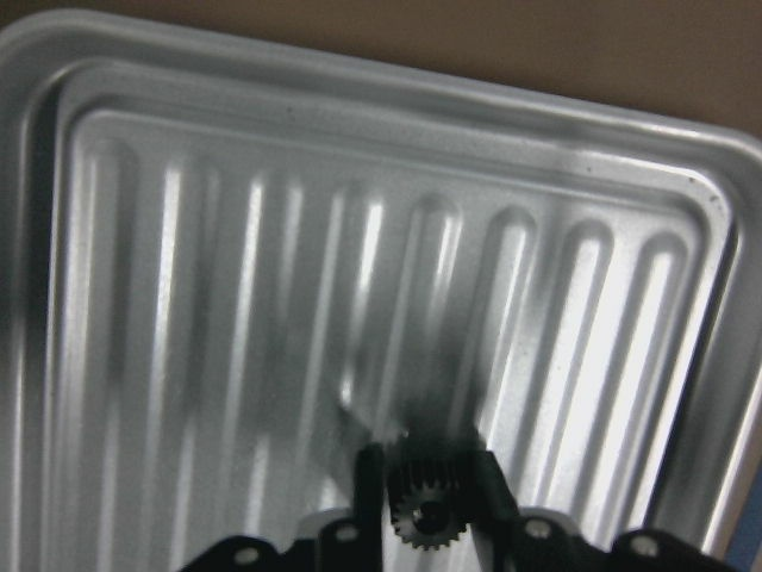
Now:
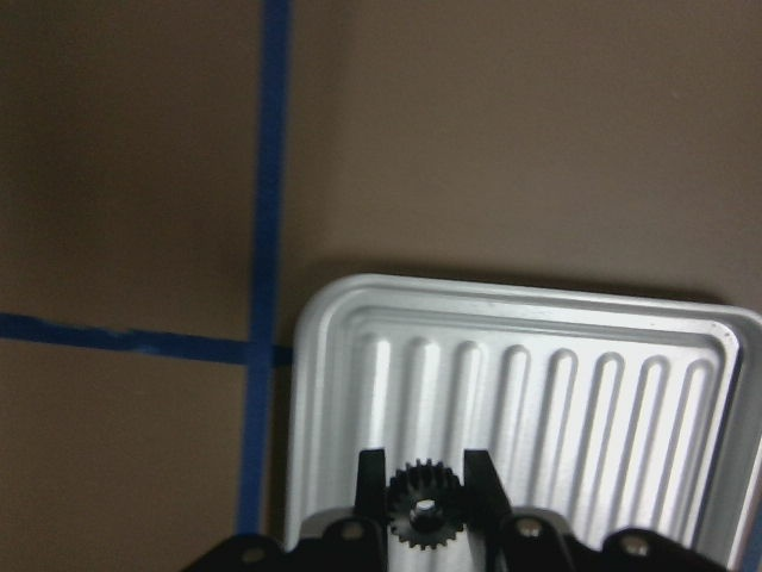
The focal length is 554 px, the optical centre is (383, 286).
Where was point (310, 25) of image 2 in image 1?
out of view
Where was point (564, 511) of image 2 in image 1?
hidden
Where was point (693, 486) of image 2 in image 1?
[647, 445]
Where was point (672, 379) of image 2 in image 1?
[618, 265]
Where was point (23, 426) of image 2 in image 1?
out of view
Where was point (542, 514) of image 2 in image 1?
on the gripper
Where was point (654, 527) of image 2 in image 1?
[582, 504]
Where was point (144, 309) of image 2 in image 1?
out of view
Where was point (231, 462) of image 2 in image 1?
out of view
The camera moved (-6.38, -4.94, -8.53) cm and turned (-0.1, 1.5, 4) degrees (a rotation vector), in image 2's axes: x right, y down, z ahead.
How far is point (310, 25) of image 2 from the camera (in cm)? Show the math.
In image 1: out of view, so can't triangulate
Depth ≈ 19.5 cm
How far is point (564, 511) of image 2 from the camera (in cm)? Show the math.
In image 1: hidden, so can't triangulate
Depth ≈ 24.4 cm
